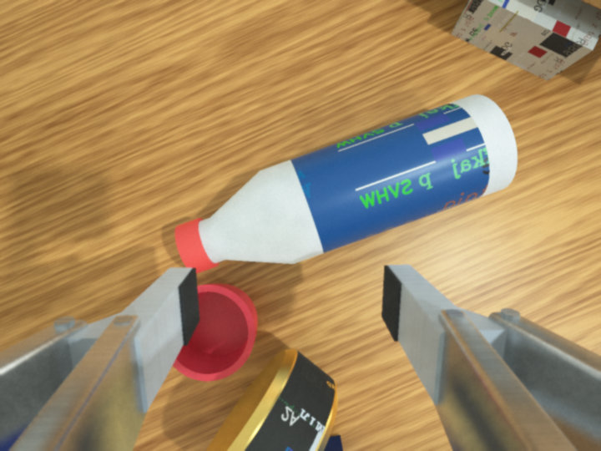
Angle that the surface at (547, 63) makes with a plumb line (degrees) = 0
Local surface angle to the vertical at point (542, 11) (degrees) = 90
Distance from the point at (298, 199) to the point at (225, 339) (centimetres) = 11.0
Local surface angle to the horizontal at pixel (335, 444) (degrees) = 90
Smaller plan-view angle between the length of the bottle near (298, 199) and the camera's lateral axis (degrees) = 20
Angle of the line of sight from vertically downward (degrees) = 3
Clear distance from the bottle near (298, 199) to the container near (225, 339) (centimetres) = 0.7
